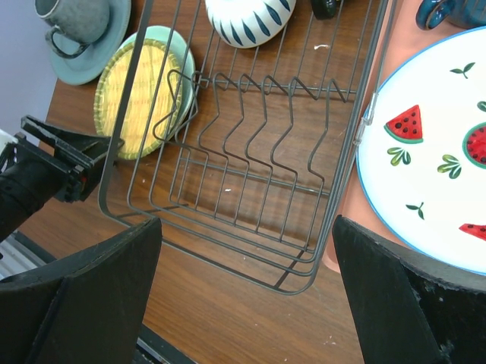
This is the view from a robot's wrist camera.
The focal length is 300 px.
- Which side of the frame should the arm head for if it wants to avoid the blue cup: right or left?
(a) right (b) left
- b
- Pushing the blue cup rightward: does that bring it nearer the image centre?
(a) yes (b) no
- b
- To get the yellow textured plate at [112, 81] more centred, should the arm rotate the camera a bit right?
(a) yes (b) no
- b
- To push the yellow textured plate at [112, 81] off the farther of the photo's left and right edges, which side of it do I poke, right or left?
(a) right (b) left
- b
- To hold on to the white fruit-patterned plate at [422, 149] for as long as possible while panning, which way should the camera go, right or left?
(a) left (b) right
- b
